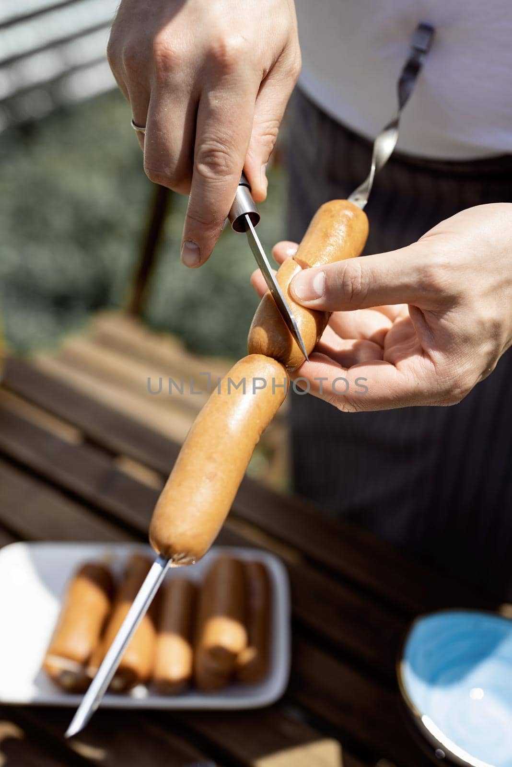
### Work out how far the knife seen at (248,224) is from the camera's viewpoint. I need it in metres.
0.440 metres

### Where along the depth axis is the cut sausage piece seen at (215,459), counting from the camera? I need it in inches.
16.1 inches

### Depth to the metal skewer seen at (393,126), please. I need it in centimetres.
49.7 centimetres

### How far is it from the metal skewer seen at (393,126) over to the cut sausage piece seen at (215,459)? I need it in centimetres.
20.4 centimetres

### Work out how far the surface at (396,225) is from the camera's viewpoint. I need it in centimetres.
59.0 centimetres

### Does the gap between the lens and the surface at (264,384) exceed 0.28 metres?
Yes

